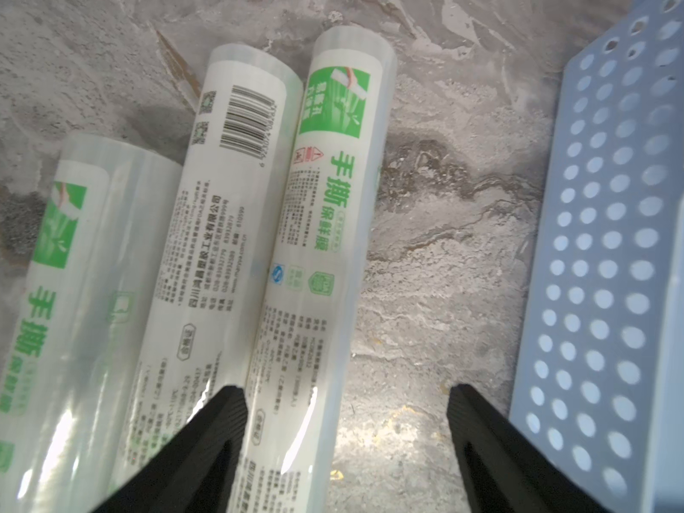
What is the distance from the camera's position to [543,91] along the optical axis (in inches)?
7.97

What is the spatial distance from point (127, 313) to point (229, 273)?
0.043m

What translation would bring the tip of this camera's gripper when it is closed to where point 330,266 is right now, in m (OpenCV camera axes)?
(-0.007, -0.042, 0.031)

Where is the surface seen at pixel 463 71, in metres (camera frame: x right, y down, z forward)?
(0.085, -0.121, 0.193)

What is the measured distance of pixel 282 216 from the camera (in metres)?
0.139

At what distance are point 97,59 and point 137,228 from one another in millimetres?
111

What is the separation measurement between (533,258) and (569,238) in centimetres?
3.0

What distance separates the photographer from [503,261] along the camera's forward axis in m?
0.195

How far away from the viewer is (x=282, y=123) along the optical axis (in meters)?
0.135

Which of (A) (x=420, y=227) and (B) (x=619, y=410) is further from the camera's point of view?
(A) (x=420, y=227)

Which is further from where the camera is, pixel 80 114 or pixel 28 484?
pixel 80 114

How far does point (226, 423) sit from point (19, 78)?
0.672 ft

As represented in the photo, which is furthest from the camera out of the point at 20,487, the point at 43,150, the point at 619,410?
the point at 43,150

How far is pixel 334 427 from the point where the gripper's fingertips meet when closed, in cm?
4.6

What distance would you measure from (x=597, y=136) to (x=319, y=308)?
189 millimetres

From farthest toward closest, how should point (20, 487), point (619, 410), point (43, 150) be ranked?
point (43, 150)
point (619, 410)
point (20, 487)

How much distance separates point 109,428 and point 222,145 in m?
0.116

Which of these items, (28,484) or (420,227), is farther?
(420,227)

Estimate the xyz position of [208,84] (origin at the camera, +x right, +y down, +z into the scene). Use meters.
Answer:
(-0.060, -0.074, 0.129)

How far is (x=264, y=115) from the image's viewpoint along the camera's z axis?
12.8 centimetres

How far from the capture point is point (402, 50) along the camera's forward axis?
186mm

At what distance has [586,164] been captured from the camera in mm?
168

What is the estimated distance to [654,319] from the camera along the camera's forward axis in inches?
4.76

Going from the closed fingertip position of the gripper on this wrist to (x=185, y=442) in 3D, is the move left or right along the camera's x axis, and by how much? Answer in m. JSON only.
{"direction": "left", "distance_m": 0.042}

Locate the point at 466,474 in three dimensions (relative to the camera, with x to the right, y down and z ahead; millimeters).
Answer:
(36, 59, 85)

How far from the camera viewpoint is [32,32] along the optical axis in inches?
6.10

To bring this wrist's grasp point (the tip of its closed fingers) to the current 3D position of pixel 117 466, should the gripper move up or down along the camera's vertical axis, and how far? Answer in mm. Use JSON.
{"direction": "down", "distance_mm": 32}
